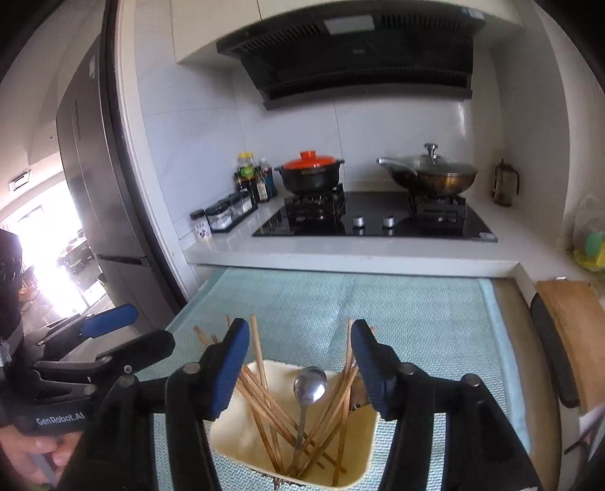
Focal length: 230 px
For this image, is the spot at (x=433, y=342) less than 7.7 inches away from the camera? no
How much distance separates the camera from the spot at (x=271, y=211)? The distance from the camera to the spot at (x=271, y=211) comes out to 36.3 inches.
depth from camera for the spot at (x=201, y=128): Along the camera's viewing axis, the spot at (x=201, y=128) is 30.1 inches out.
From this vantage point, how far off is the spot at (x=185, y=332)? The camera is separated from the spot at (x=185, y=332) by 19.3 inches.
